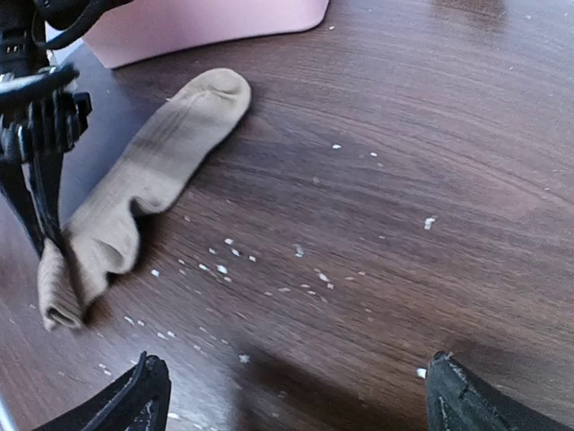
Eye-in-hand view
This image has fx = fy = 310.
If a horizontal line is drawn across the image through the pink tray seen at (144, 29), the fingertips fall below it.
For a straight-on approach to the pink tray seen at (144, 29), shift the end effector 15.7 centimeters left and 16.3 centimeters up.
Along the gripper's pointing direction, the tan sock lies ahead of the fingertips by 11.7 centimeters.
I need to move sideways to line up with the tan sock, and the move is 9.8 centimeters left.
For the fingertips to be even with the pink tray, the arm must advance 24.8 centimeters.
